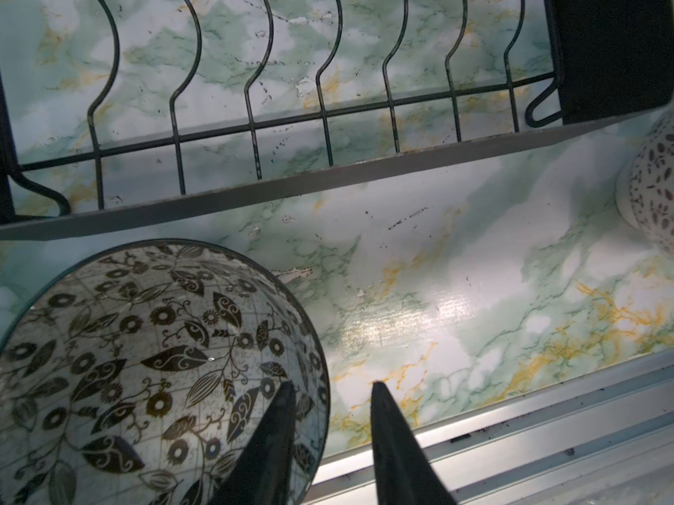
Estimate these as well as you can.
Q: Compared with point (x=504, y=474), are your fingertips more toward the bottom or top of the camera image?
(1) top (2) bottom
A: 1
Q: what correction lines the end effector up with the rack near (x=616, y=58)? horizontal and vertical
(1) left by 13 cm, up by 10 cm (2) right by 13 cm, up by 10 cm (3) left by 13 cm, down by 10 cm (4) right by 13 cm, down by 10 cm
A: 2
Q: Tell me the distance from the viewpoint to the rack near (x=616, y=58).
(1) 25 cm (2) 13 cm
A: 2
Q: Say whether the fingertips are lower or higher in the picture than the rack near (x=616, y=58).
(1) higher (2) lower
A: 2
